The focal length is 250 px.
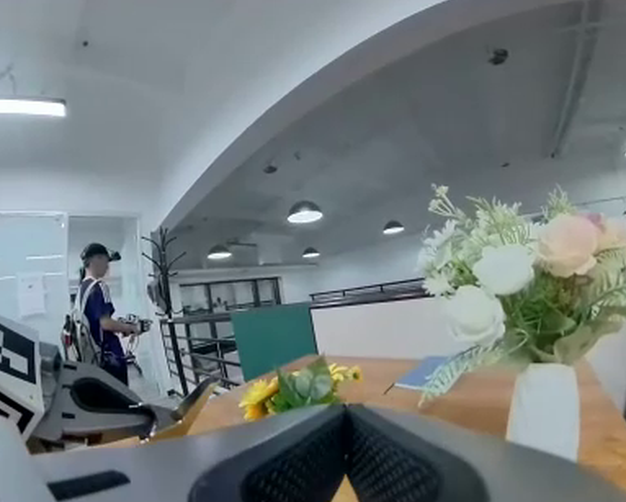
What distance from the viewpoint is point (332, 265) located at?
19.398ft

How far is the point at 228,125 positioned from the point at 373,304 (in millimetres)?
1718

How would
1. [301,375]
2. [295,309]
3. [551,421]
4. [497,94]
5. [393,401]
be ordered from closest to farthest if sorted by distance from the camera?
[551,421] < [301,375] < [393,401] < [295,309] < [497,94]

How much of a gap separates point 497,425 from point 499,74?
3.615 meters

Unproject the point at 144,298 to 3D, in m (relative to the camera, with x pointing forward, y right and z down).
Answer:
(2.808, -2.135, 0.538)

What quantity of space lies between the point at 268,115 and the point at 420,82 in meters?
2.147

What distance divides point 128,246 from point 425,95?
4367mm

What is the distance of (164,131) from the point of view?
10.110ft

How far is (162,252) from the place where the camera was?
190.2 cm

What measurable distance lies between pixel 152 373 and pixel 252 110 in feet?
10.582

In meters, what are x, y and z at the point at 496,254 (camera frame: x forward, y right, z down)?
(0.133, 0.117, -0.001)

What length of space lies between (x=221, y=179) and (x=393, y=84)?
7.146 feet

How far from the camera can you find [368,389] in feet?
1.895

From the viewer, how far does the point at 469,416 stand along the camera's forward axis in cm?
34.6

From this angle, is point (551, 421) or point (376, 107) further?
point (376, 107)

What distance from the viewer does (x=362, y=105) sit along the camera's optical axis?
2.884 metres

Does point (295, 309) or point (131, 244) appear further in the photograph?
point (131, 244)

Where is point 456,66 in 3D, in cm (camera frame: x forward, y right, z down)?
(217.4, 151.0, -213.3)

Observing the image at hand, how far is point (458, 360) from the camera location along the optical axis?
139 mm

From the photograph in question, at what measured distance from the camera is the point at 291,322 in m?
1.141

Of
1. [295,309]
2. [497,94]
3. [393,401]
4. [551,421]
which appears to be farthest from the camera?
[497,94]

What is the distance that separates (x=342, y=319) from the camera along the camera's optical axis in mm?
933

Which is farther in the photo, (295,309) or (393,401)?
(295,309)
